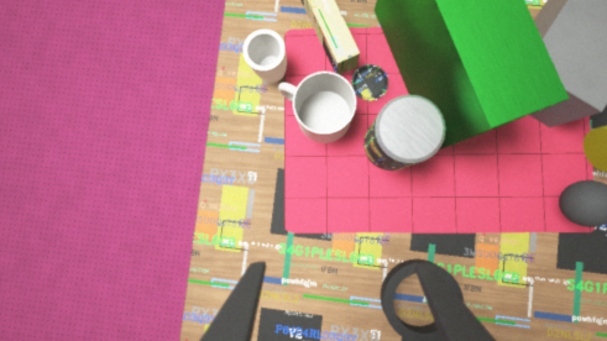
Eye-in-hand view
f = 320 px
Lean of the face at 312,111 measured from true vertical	90 degrees
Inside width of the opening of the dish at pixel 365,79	5cm
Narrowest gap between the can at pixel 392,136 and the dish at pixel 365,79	3cm
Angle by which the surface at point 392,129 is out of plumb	90 degrees
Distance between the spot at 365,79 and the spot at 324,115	8cm
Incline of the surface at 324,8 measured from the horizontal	0 degrees
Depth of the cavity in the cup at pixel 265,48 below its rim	6cm
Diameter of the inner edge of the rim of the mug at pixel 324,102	7cm
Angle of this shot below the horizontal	84 degrees
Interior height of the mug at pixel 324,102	7cm
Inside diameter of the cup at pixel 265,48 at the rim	4cm
